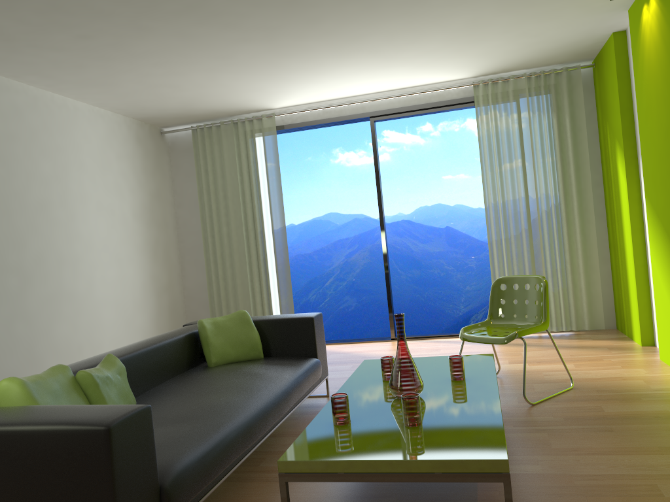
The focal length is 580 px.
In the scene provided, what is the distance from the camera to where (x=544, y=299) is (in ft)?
12.7

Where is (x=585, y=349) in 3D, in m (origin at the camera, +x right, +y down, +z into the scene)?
(2.14, 0.84, 4.96)

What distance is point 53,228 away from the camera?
15.9 ft

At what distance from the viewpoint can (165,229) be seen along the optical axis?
6564 mm

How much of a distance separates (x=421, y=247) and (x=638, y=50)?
8.24 meters

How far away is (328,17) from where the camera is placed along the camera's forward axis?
3.92 metres

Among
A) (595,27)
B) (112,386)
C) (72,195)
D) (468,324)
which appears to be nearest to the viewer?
(112,386)

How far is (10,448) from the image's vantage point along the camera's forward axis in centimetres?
186

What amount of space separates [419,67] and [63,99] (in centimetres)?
318

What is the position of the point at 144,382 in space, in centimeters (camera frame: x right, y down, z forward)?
(-108, 75, 330)

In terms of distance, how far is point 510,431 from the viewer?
3.15 metres

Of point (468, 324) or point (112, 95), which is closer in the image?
point (112, 95)

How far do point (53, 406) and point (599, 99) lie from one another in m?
5.35

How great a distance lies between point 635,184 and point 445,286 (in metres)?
7.52

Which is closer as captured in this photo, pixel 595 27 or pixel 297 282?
pixel 595 27

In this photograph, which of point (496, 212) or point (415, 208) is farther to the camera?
point (415, 208)

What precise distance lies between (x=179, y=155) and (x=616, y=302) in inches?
195

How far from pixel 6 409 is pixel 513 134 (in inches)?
198

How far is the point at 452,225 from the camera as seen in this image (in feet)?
39.9

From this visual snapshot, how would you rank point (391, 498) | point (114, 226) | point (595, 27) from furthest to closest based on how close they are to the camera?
point (114, 226) > point (595, 27) > point (391, 498)

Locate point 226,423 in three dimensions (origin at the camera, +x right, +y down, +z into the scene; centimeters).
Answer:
(-49, 78, 262)

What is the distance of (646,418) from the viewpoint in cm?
315

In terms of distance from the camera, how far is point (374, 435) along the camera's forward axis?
228 cm
